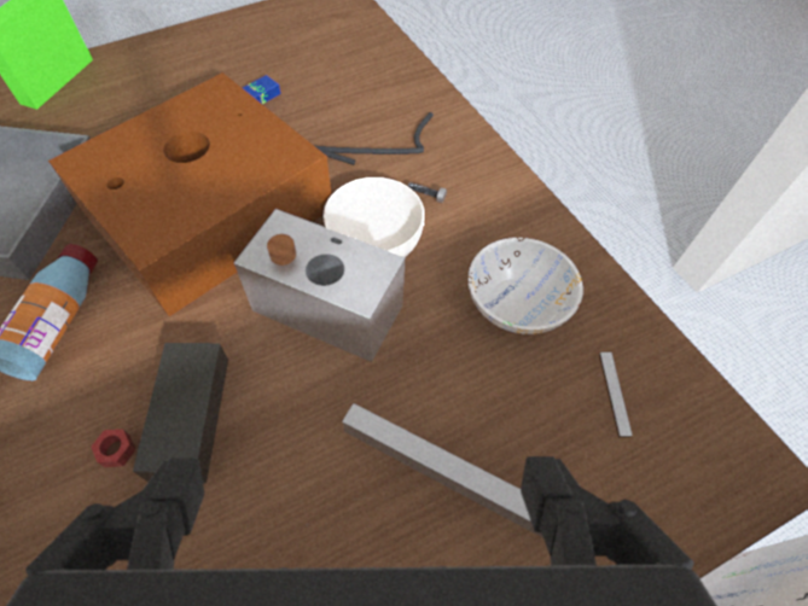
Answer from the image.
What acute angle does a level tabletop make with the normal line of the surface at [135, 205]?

90 degrees

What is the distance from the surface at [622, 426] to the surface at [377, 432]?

19 cm

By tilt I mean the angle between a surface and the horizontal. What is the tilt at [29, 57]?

90 degrees

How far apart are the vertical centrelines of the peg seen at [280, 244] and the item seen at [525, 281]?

20 cm

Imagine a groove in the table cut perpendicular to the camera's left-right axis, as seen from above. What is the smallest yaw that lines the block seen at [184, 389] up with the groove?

3 degrees

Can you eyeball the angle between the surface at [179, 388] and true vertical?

90 degrees

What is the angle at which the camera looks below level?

57 degrees

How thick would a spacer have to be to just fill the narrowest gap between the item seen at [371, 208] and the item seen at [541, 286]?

6 cm

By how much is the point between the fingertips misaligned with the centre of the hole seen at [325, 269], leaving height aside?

21 cm

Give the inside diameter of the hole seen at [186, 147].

4 cm

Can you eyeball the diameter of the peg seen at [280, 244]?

2 cm

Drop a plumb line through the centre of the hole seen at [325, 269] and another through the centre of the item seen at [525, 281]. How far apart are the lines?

17 cm

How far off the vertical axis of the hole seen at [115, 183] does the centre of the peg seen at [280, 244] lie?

18 cm

